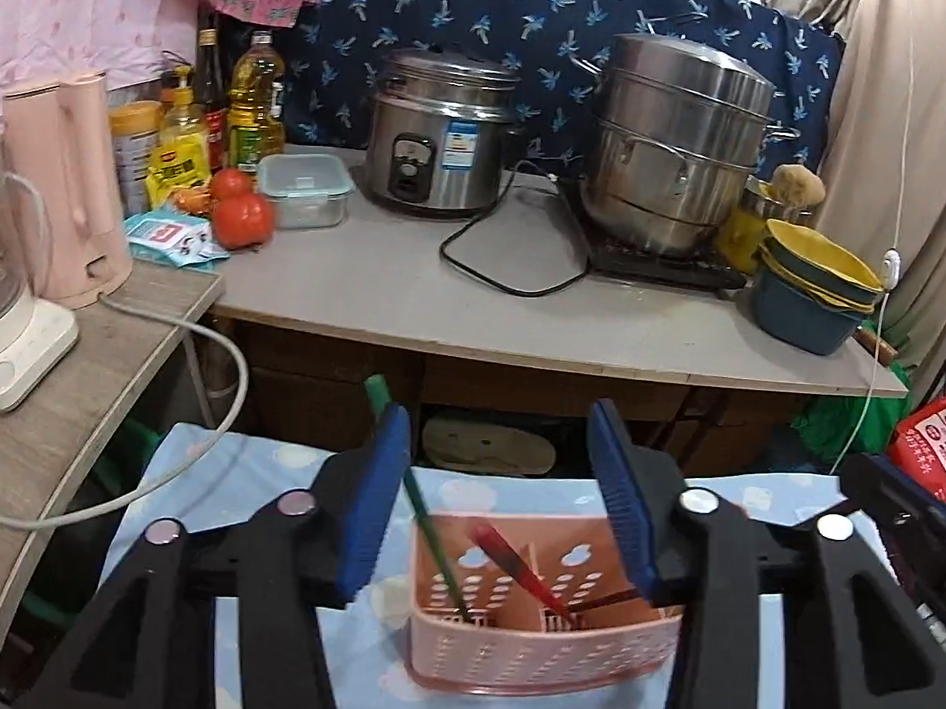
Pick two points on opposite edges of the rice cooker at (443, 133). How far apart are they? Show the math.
Actual span ≈ 24.5 cm
Edges: (371, 123), (517, 145)
Span in the image = √((517 − 371)² + (145 − 123)²) = 148 px
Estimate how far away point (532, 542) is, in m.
0.222
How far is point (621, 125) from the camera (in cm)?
64.9
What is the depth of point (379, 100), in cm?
70.2
